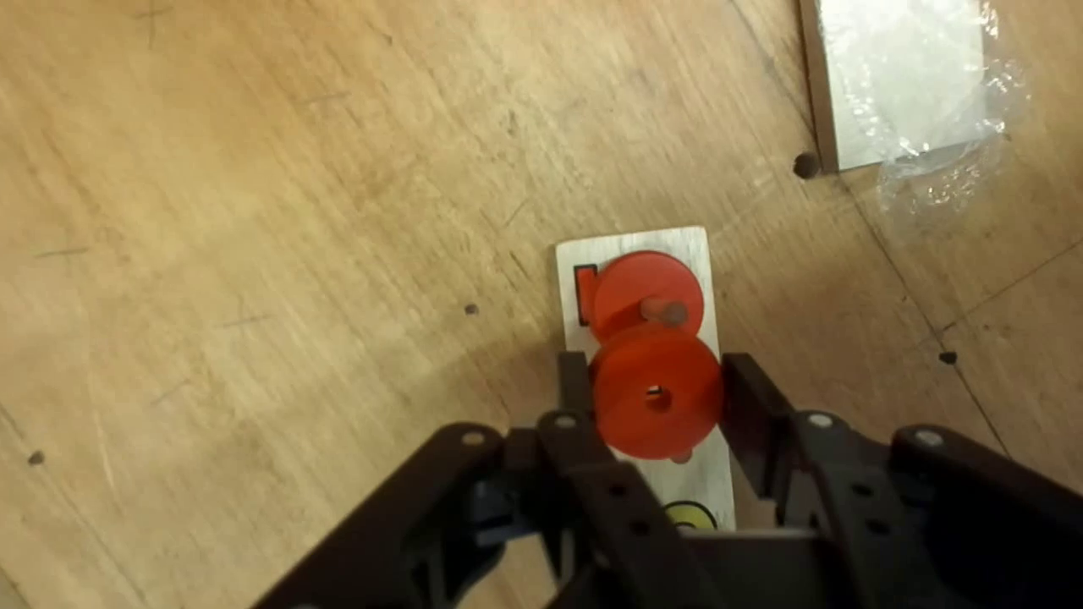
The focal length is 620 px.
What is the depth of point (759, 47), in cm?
22.4
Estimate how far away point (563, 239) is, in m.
0.23
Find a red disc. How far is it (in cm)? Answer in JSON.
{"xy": [645, 276], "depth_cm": 20.8}
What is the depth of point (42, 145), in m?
0.22
